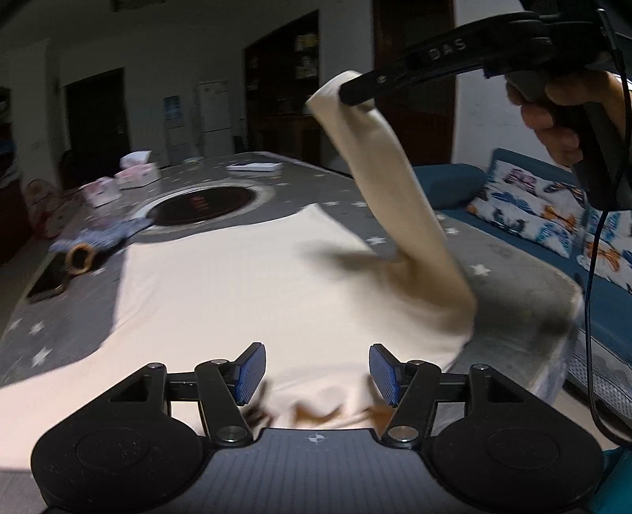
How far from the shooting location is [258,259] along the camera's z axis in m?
0.318

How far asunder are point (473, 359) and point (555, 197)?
150.7 centimetres

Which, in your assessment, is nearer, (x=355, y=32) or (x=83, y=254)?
(x=83, y=254)

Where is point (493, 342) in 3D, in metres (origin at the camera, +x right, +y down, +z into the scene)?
(0.147, 0.054, 0.210)

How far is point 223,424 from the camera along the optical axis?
0.207 ft

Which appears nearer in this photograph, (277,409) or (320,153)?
(277,409)

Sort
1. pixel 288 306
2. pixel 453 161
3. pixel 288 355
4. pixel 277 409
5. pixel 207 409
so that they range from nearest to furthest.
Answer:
pixel 207 409 → pixel 277 409 → pixel 288 355 → pixel 288 306 → pixel 453 161

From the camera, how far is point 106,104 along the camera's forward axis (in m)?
3.060

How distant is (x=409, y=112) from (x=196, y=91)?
3428 mm

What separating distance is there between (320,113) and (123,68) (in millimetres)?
5123

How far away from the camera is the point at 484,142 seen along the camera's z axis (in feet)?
5.070

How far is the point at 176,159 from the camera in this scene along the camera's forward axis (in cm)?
413.1

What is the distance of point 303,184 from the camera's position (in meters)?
0.617

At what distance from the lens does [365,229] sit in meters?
0.403

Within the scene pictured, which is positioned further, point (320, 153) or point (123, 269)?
point (320, 153)

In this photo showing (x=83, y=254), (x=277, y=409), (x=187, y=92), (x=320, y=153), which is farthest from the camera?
(x=187, y=92)

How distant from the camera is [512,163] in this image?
1.318m

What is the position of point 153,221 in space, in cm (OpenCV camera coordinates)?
(-30.2, -10.4, 47.2)

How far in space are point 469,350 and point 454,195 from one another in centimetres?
136.8

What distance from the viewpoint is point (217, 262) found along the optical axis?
316mm

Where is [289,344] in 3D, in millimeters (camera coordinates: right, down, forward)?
(-21, 49, 211)

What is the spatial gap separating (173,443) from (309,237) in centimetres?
32.1

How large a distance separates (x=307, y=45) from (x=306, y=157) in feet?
4.800
